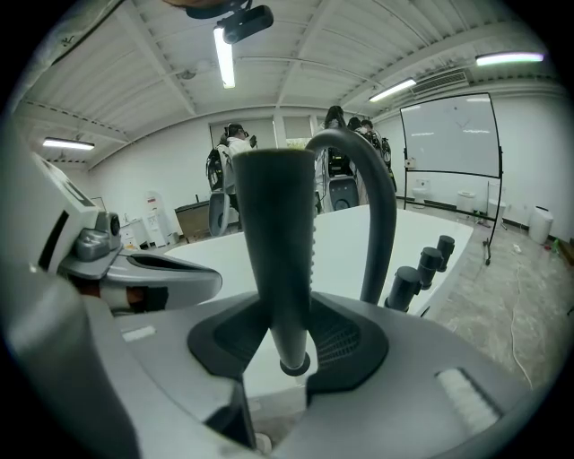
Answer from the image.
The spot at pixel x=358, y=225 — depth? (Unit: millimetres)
That's 891 mm.
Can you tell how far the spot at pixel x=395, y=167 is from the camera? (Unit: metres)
The spot at pixel x=395, y=167 sits about 3.056 m away.
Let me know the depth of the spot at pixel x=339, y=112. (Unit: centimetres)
The depth is 107.2 cm.
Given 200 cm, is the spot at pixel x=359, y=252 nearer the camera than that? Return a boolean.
True
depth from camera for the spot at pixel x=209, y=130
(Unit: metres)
I'd estimate 2.384 m.
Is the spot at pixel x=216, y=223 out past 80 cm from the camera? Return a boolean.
True
